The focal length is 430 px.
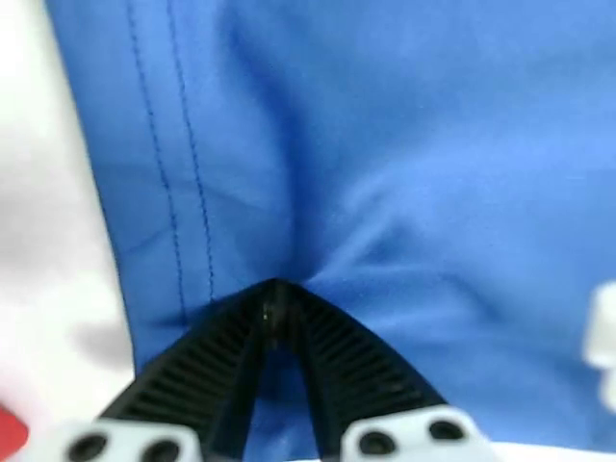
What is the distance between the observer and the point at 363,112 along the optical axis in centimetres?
9.7

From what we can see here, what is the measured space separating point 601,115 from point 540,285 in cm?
4.8

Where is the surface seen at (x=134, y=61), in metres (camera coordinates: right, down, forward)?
(-0.035, -0.034, 0.089)

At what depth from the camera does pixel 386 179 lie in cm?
10.5

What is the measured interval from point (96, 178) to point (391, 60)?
0.232 feet

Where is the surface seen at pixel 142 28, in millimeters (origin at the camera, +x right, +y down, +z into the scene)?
(-32, -40, 86)

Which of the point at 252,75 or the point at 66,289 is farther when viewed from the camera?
the point at 66,289

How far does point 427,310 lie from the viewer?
0.127 m

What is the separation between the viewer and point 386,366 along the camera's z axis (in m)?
0.091

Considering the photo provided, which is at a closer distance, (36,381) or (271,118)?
(271,118)

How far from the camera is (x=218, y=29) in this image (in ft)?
0.288

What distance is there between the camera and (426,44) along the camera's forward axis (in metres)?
0.091

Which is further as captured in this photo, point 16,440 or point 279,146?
point 16,440

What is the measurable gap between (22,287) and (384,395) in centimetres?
9.4

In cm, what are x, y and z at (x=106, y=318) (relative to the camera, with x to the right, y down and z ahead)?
(-5.5, 2.4, 11.9)

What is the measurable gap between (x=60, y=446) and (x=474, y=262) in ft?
0.335

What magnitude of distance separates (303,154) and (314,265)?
0.031 m

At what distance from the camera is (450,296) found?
0.126m

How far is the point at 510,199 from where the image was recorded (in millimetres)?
110

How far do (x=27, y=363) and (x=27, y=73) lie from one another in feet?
0.269

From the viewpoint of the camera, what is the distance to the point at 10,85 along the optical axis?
90 mm
